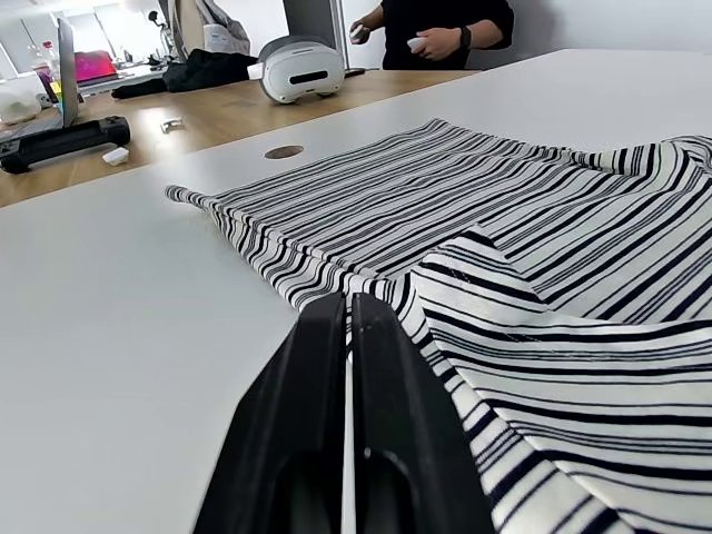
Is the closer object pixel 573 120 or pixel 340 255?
pixel 340 255

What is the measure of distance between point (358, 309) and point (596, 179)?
11.56 inches

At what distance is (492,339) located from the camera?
0.157 meters

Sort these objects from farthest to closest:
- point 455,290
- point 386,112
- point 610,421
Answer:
1. point 386,112
2. point 455,290
3. point 610,421

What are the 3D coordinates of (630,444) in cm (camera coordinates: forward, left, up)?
(11.6, -9.4, -5.5)

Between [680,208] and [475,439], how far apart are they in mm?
235

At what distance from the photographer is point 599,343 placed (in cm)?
15.1

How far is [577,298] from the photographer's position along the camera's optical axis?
0.175 meters

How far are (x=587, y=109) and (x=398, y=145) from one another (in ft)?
0.802

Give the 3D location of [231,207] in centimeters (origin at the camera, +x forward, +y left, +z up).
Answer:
(30.5, 11.5, 7.2)

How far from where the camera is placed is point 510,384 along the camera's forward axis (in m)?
0.133

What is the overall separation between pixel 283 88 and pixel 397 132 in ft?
1.106

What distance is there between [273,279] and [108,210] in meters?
0.242

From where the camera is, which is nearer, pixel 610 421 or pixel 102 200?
pixel 610 421

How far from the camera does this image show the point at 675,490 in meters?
0.104

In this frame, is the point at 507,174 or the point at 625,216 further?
the point at 507,174

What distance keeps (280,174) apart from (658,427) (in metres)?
0.359

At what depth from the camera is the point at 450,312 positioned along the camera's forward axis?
0.548 ft

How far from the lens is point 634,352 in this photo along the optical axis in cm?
14.6

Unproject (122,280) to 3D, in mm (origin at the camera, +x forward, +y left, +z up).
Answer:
(235, 164, 4)

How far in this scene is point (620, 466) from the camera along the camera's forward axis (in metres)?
0.111

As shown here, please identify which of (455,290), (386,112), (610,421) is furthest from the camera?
(386,112)

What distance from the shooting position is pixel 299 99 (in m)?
0.734
